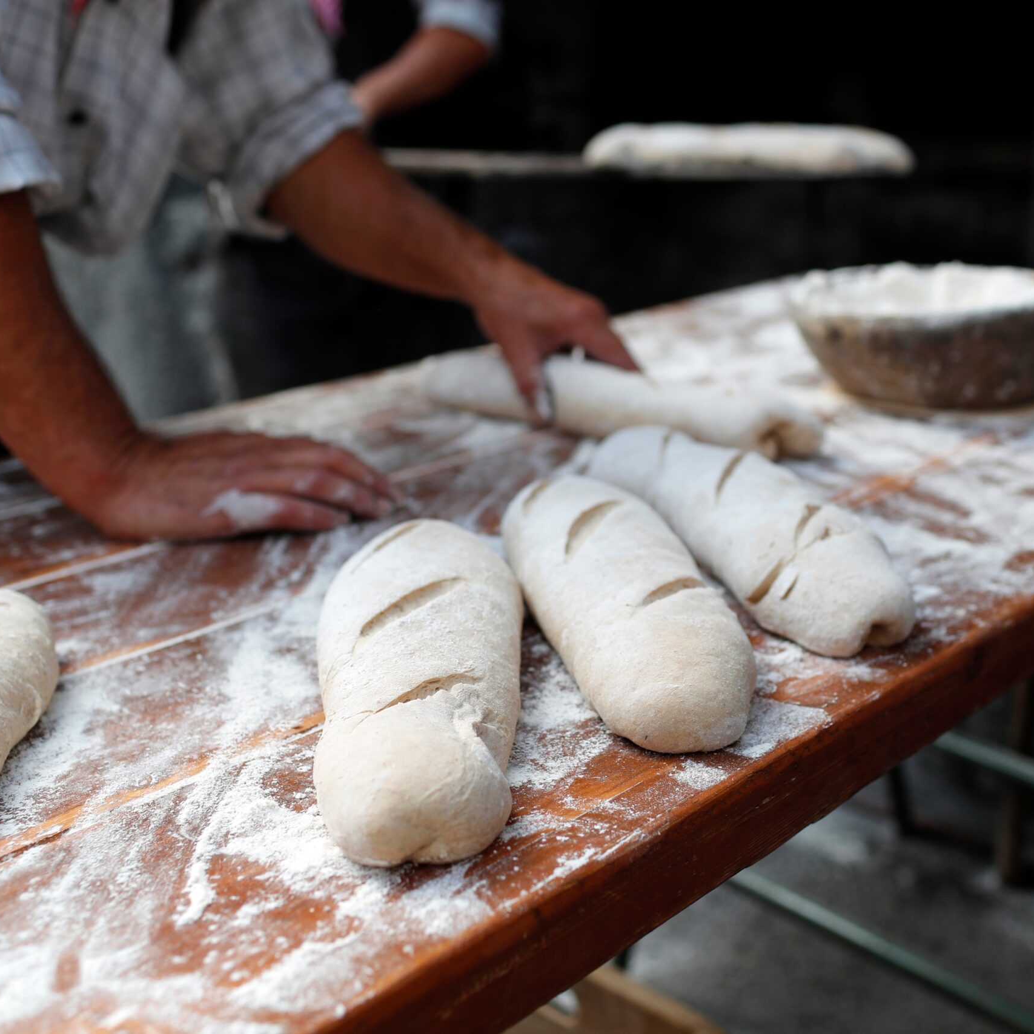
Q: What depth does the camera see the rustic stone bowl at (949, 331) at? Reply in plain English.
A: The rustic stone bowl at (949, 331) is at a depth of 1.002 m.
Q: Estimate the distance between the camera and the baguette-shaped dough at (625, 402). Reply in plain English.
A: The baguette-shaped dough at (625, 402) is at a depth of 1.013 m.
